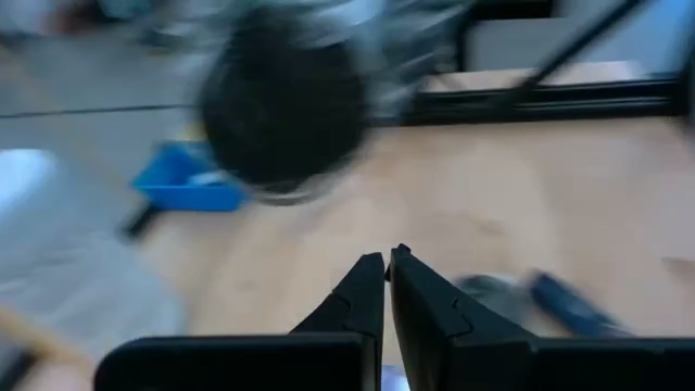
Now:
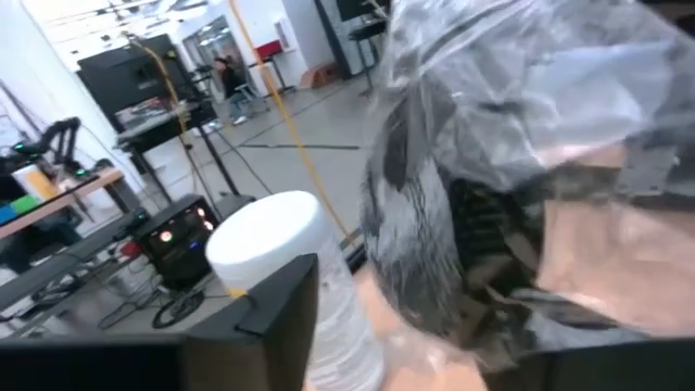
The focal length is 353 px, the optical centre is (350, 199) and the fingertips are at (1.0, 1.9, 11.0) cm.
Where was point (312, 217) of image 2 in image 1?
[35, 183]
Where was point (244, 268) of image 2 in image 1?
out of view
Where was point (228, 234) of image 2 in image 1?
out of view
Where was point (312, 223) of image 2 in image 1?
[33, 189]
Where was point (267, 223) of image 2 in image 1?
out of view
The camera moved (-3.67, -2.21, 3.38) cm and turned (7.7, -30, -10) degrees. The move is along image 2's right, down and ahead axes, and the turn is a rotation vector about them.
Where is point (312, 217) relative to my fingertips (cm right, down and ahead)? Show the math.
Same point in image 1: (35, 183)
Lens distortion: too large to triangulate
Depth ≈ 29.4 cm
Right of the camera = (x - centre x) * depth / focal length = (312 - 350) * 29.4 / 353 = -3.2 cm
Down from the camera = (y - centre y) * depth / focal length = (217 - 199) * 29.4 / 353 = 1.5 cm
Offset = (right, down, depth) - fingertips = (-3.2, 1.5, 29.4) - (1.0, 1.9, 11.0) = (-4.2, -0.4, 18.4) cm
Between the fingers? no
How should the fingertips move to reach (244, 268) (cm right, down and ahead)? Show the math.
Same point in image 1: out of view, so can't triangulate
Depth ≈ 27.2 cm
Right of the camera = (x - centre x) * depth / focal length = (244 - 350) * 27.2 / 353 = -8.2 cm
Down from the camera = (y - centre y) * depth / focal length = (268 - 199) * 27.2 / 353 = 5.3 cm
Offset = (right, down, depth) - fingertips = (-8.2, 5.3, 27.2) - (1.0, 1.9, 11.0) = (-9.2, 3.4, 16.2) cm
Between the fingers? no
